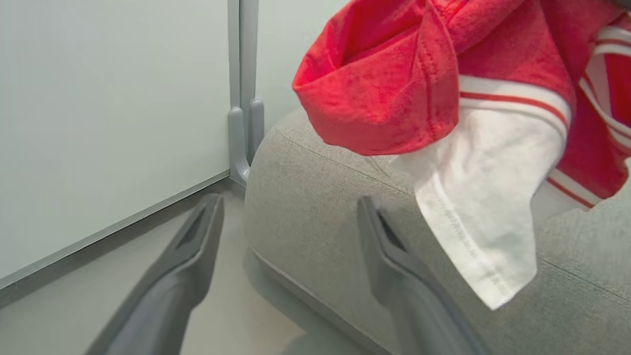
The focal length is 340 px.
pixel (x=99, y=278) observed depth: 58.2 centimeters
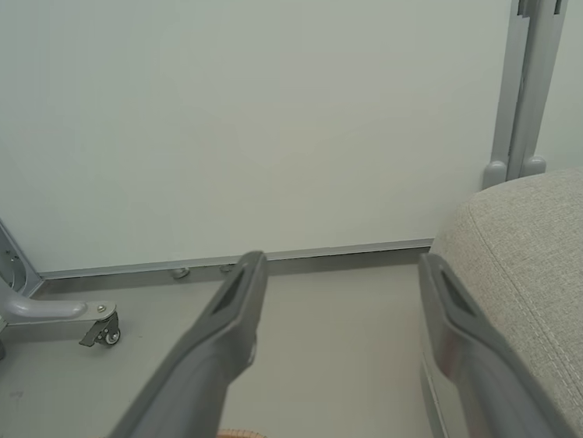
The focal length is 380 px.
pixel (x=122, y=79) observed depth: 62.4 centimeters
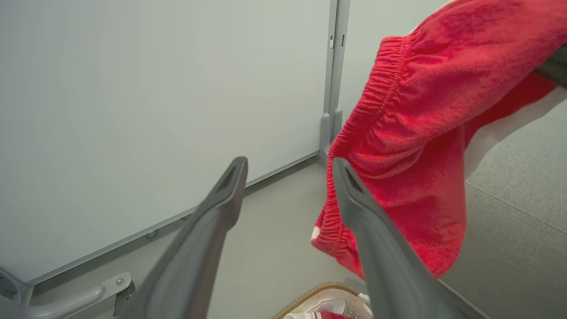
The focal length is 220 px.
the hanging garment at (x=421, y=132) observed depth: 12.9 centimeters
